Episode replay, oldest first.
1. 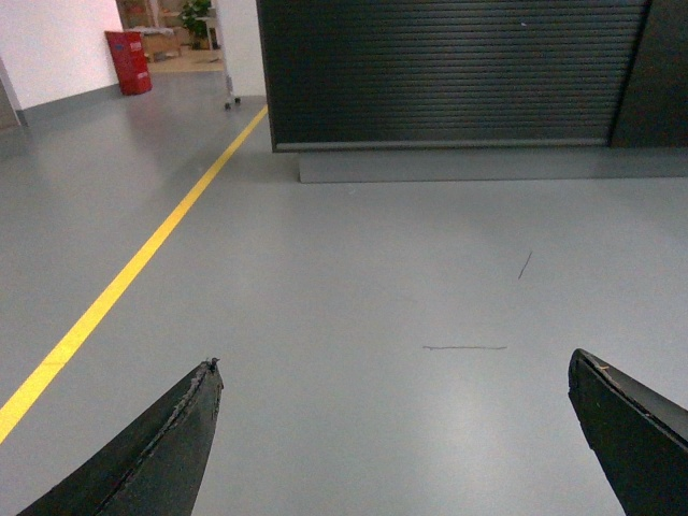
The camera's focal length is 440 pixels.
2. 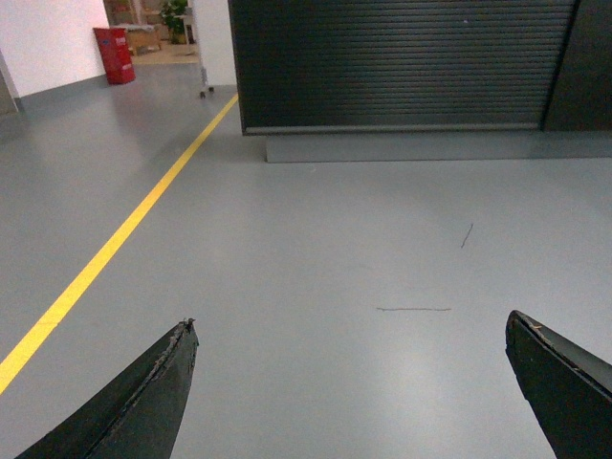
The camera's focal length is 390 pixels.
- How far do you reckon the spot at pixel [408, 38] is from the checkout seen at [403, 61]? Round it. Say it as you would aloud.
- Nine centimetres.
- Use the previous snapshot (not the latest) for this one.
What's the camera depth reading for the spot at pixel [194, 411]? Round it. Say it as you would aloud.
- Eight centimetres.
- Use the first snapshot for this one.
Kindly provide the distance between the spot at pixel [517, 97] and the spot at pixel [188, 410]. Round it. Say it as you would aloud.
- One hundred eighty-two centimetres.
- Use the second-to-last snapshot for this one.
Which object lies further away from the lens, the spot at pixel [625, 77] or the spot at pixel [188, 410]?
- The spot at pixel [625, 77].
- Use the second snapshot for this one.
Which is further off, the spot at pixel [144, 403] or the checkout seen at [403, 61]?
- The checkout seen at [403, 61].
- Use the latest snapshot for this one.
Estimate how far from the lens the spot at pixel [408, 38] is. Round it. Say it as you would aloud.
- One hundred fifty-five centimetres.
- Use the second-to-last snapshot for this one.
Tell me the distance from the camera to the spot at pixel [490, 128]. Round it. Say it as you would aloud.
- One hundred seventy centimetres.
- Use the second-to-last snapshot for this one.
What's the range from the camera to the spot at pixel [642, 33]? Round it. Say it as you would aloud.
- One hundred fifty-three centimetres.
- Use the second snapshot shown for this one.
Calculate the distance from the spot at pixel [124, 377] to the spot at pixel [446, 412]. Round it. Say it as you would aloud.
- Seventy-seven centimetres.
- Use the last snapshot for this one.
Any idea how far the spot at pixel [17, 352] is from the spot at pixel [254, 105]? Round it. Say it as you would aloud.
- One hundred twenty-four centimetres.
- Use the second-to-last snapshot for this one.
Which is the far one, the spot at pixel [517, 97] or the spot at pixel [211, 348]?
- The spot at pixel [517, 97].
